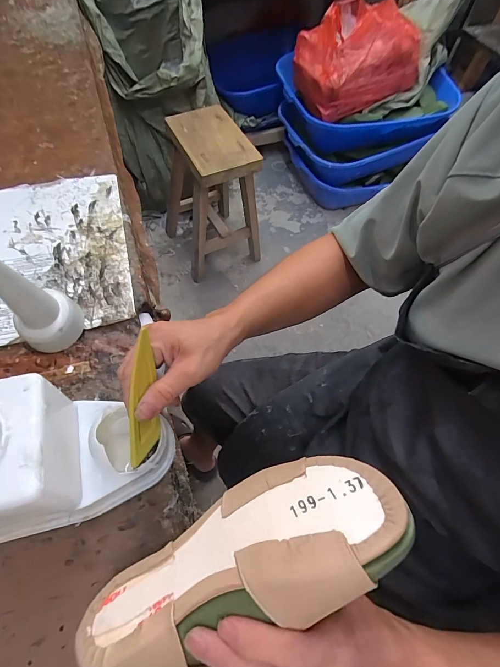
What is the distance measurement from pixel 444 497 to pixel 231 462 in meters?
0.438

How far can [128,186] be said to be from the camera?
66.5 cm

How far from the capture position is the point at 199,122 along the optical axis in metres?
1.046

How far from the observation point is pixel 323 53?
43.42 inches

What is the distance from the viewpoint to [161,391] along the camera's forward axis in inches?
11.38

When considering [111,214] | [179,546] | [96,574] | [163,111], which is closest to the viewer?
[179,546]

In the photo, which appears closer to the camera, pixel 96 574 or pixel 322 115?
pixel 96 574

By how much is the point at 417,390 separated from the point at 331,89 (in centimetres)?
113.6

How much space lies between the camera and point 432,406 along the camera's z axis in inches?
13.01

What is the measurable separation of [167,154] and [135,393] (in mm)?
1237

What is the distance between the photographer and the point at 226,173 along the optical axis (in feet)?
3.213

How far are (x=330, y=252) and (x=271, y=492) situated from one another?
0.922 feet

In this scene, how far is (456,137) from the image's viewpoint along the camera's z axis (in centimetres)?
27.8

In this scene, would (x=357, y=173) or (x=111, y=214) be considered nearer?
(x=111, y=214)

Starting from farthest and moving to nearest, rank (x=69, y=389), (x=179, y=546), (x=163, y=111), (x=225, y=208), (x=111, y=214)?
1. (x=225, y=208)
2. (x=163, y=111)
3. (x=111, y=214)
4. (x=69, y=389)
5. (x=179, y=546)

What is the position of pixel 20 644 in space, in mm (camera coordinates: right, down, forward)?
(-189, 256, 263)

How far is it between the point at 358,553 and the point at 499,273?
0.689 feet

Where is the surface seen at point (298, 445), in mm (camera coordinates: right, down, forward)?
(71, 173, 534)

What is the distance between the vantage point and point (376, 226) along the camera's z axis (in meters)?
0.362

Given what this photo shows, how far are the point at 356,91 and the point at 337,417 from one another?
3.753 ft

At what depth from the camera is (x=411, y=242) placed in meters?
0.342

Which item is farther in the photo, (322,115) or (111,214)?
(322,115)

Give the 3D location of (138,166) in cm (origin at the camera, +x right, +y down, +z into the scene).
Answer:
(-42.4, -62.6, 129.1)
